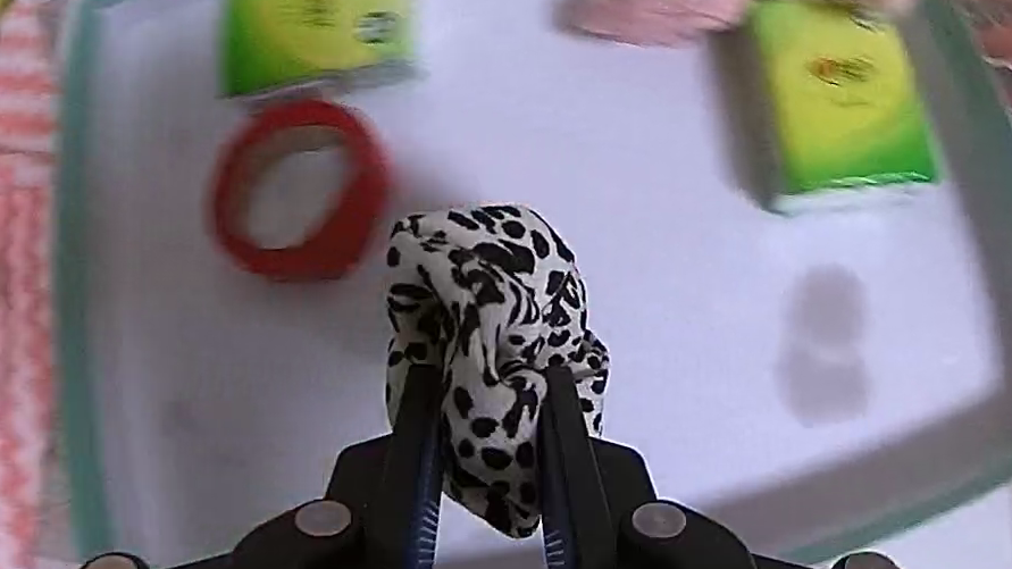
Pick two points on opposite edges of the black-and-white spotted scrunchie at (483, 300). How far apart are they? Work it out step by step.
Actual size: about 6.0 cm
Edges: (498, 204), (498, 532)
Apparent size = 532 - 204 = 328 px
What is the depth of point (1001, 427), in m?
0.157
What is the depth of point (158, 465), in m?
0.197
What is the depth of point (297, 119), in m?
0.209
